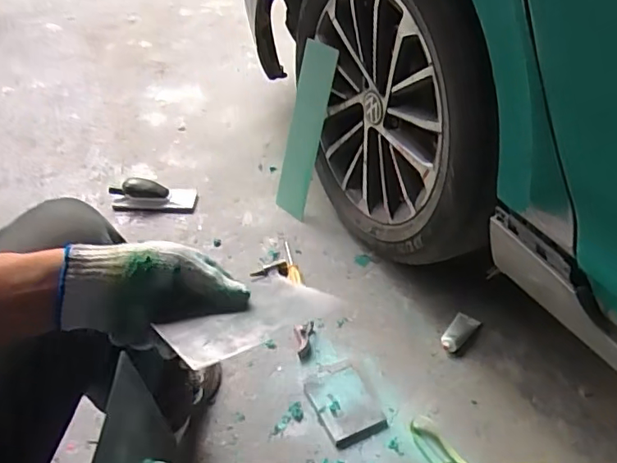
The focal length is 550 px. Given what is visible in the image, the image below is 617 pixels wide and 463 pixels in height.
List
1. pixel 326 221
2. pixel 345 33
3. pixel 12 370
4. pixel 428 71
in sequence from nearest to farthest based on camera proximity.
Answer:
pixel 12 370 → pixel 428 71 → pixel 345 33 → pixel 326 221

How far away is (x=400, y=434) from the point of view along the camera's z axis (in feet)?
2.92

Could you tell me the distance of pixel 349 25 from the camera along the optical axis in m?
1.03

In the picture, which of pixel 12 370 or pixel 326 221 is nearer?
pixel 12 370

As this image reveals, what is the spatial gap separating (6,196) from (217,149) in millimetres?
544

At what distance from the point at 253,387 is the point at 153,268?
23.21 inches

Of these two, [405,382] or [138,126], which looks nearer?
[405,382]

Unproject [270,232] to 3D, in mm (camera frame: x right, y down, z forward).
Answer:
(-86, 3, 1255)

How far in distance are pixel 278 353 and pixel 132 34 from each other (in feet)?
5.61

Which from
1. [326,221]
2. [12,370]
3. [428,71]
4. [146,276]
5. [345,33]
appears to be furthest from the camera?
[326,221]

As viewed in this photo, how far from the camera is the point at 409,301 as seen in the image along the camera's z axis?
43.41 inches

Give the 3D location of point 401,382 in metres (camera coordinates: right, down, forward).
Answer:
(0.162, 0.263, 0.962)

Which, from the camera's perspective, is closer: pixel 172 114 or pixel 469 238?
pixel 469 238

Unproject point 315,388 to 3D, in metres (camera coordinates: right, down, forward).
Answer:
(0.012, 0.264, 0.933)

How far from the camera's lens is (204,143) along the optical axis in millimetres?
1572

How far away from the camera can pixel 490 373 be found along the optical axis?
977 mm

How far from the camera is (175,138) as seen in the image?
1.57m

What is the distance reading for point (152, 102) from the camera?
1745 millimetres

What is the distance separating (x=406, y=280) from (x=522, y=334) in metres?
0.24

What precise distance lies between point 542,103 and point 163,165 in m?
0.99

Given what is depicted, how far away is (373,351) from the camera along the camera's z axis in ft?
3.33

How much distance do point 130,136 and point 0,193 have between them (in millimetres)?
366

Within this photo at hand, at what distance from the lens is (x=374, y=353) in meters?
1.01
